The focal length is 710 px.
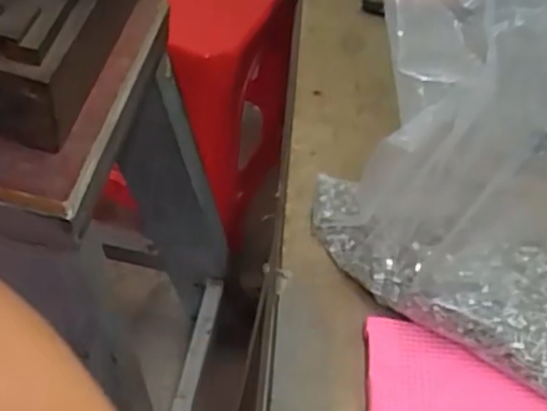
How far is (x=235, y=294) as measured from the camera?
115.4 cm

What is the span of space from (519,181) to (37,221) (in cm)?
36.6

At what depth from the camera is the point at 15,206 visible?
554mm

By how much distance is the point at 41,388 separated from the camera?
32.8 centimetres

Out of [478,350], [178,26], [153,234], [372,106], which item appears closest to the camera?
[478,350]

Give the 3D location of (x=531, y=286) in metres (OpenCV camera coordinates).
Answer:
(0.162, 0.051, 0.446)

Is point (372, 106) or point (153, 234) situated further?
point (153, 234)

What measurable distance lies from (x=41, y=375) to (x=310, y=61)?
38.9 centimetres

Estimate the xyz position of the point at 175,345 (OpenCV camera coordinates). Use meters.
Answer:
(-0.169, 0.243, 1.220)

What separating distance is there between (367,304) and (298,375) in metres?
0.073

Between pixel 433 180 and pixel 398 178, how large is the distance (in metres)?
0.022

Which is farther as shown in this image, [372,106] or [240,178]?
[240,178]

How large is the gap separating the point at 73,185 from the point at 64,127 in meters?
0.048

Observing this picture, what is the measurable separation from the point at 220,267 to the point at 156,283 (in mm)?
250

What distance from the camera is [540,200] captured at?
44.6 cm

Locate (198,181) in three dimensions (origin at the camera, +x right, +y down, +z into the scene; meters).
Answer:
(-0.097, -0.030, 0.913)

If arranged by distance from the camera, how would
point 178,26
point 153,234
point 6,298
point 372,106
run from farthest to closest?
point 178,26
point 153,234
point 372,106
point 6,298

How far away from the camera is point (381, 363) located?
17.05 inches

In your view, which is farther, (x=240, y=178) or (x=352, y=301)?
(x=240, y=178)

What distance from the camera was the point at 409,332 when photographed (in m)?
0.449

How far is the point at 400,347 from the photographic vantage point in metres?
0.441

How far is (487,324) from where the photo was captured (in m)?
0.428

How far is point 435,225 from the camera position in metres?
0.467
